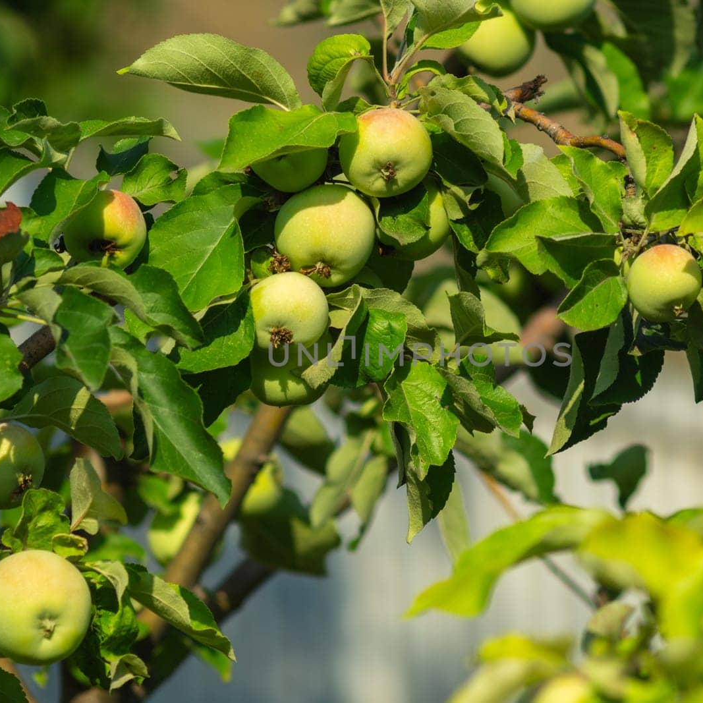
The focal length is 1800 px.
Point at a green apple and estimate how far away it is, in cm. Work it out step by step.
Pixel: (35, 607)
Opposite edges: (17, 553), (54, 661)
Apparent span = √((54 - 17)² + (661 - 553)²) = 114 px
True span ≈ 5.7 cm
Depth = focal length × true span / apparent span = 1800 × 5.7 / 114 = 90.0 cm
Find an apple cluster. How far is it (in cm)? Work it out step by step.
Pixel: (331, 240)
Opposite edges: (254, 394), (400, 110)
Apparent span = √((400 - 254)² + (394 - 110)²) = 319 px
True span ≈ 16.7 cm
Depth = focal length × true span / apparent span = 1800 × 16.7 / 319 = 94.2 cm
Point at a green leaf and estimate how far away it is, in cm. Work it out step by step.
Pixel: (505, 557)
Opposite edges: (407, 616), (601, 510)
Apparent span = √((601 - 407)² + (616 - 510)²) = 221 px
True span ≈ 9.1 cm
Depth = focal length × true span / apparent span = 1800 × 9.1 / 221 = 74.1 cm
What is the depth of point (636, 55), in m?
1.382
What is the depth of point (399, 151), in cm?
92.4
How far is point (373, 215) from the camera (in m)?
0.972
